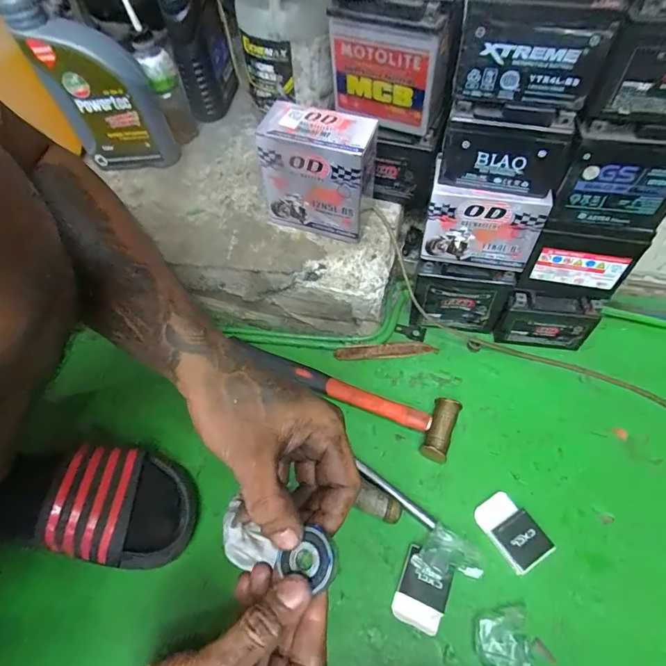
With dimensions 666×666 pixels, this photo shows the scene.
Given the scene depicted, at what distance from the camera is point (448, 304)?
562 millimetres

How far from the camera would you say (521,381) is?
0.558 m

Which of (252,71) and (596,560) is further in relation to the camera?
(252,71)

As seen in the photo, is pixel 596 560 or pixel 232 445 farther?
pixel 596 560

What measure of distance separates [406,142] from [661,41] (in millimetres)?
241

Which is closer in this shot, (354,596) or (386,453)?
(354,596)

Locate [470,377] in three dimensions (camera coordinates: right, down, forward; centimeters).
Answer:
(18.1, 5.8, 56.5)

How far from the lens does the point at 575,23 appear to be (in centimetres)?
31.2

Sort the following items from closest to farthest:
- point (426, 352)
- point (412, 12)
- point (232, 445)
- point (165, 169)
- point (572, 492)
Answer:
1. point (232, 445)
2. point (412, 12)
3. point (572, 492)
4. point (426, 352)
5. point (165, 169)

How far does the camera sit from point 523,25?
32.6 cm

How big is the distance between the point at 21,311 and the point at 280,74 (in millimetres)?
513

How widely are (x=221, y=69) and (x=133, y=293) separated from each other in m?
0.587

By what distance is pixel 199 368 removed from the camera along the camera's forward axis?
261 mm

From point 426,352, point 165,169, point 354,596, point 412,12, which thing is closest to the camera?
point 412,12

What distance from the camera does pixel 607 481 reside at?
1.606 ft

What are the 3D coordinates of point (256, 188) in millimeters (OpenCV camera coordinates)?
(-108, -206, 611)

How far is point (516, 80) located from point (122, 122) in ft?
1.652

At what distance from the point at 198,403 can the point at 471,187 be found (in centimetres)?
34.3

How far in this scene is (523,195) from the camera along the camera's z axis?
42.5 cm

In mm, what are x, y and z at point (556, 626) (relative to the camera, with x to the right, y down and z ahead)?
(212, 279, 407)

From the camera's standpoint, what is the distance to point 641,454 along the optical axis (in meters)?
0.504

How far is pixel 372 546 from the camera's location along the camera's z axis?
0.453m

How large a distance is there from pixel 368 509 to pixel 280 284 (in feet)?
0.934
